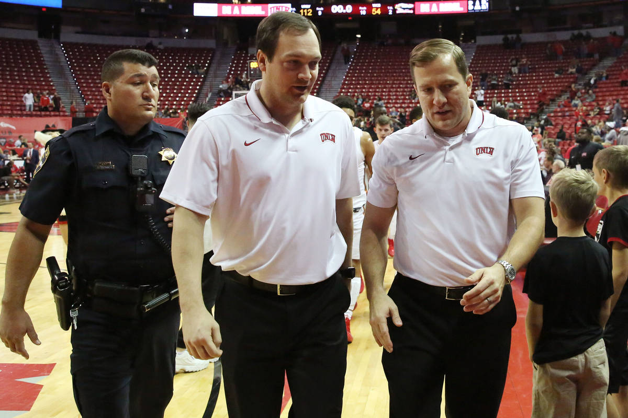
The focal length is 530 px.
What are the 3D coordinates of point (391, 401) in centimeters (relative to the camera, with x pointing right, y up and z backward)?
(29, -72, -196)

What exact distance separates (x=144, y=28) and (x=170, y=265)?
97.5ft

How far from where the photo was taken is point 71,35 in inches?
1074

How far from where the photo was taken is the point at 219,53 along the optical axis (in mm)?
28953

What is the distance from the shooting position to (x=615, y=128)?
1598cm

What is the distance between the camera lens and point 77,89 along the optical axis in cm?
2473

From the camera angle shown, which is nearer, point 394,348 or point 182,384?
point 394,348

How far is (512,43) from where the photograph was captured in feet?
87.9

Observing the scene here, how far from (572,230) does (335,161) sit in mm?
1130

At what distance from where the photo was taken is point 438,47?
188cm

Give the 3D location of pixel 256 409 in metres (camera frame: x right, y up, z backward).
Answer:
(-0.21, -0.72, -1.89)

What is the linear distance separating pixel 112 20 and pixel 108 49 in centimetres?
245

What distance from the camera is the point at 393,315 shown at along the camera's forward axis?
1.93 m

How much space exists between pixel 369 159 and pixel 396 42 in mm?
26142

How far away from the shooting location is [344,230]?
2170 millimetres

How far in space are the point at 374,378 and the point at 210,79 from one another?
25.3 m

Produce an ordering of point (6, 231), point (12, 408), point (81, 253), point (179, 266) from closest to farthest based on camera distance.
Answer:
point (179, 266)
point (81, 253)
point (12, 408)
point (6, 231)

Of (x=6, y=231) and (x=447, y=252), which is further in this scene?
(x=6, y=231)

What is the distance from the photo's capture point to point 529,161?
193cm

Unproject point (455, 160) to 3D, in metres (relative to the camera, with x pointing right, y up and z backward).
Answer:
(0.51, 0.18, -1.92)

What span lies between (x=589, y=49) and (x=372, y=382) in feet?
84.1

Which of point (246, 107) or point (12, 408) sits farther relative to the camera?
point (12, 408)

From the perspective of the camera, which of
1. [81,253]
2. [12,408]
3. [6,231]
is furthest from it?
[6,231]
